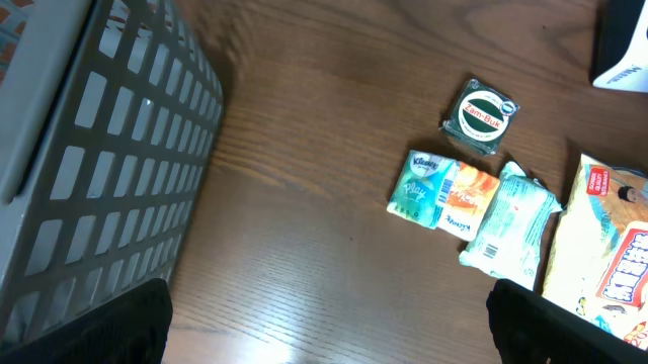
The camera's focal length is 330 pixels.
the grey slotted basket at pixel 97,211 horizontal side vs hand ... left
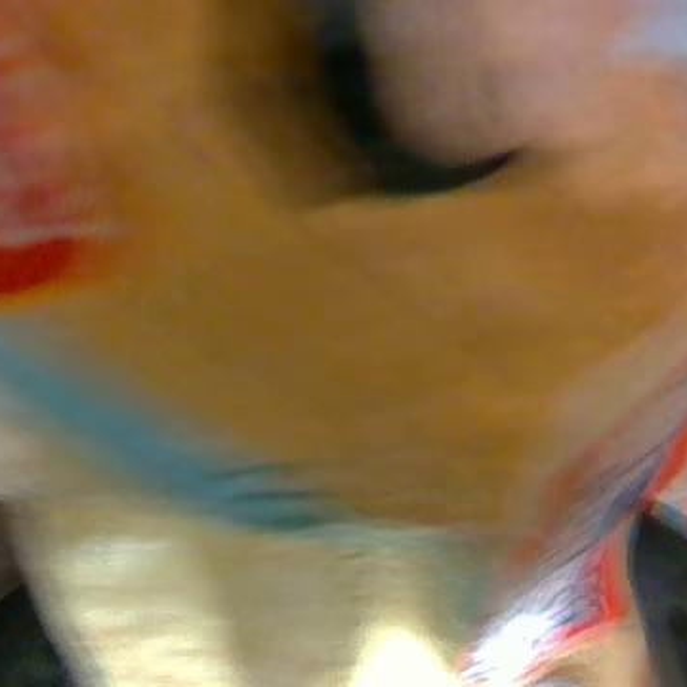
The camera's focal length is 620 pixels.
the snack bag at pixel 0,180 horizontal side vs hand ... left
